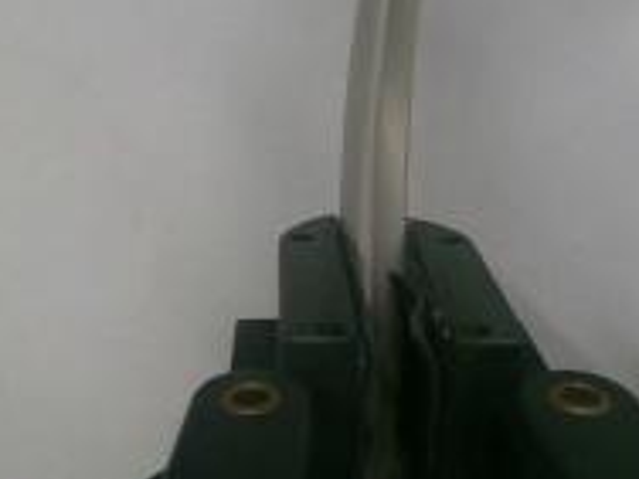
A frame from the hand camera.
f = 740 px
### If I'm looking through this camera, how far away is the spot at pixel [290, 361]? A rough figure will do.
8 centimeters

### Checking: how far is the spot at pixel [243, 304] from my camera right now? A rough figure will do.
13 centimeters

### Is the spot at pixel [395, 188] set back farther from the camera than the spot at pixel [22, 222]? True or false?
False

### Report the depth value at the spot at pixel [110, 181]. A rough figure will do.
14 centimeters

### Q: distance between the spot at pixel [334, 171] and the spot at pixel [110, 181]? A rough figure will do.
4 centimeters

